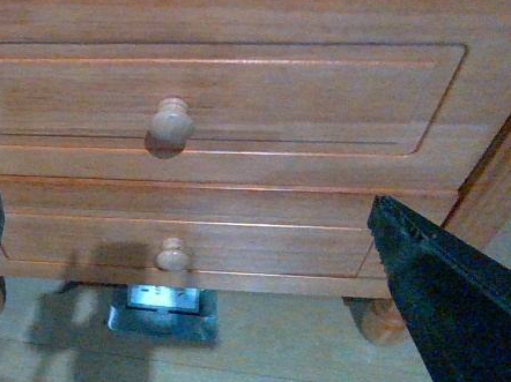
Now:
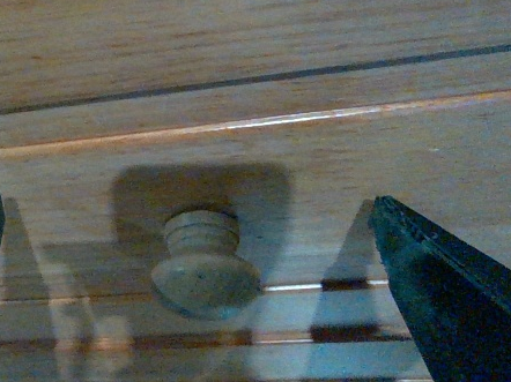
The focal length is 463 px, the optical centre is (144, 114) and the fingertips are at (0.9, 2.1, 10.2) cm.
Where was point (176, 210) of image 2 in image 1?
[164, 96]
